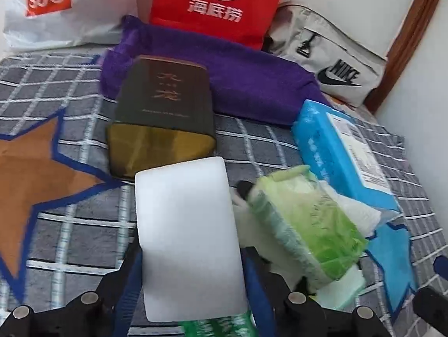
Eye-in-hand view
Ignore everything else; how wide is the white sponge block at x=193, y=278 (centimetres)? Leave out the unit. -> 4.7
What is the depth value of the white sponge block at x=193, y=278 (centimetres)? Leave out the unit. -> 10.6
